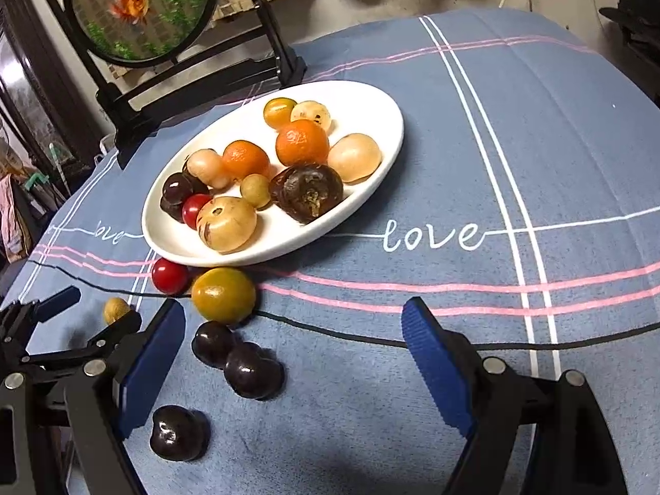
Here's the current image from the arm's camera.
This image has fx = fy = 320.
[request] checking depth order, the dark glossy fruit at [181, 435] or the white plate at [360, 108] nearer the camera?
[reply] The dark glossy fruit.
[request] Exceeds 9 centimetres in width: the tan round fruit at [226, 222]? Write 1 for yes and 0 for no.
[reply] 0
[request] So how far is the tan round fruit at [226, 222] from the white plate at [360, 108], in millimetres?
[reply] 175 millimetres.
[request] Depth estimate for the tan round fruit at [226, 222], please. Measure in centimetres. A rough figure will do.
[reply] 22 centimetres.
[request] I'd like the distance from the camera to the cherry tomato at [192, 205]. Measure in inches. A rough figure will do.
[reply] 10 inches.
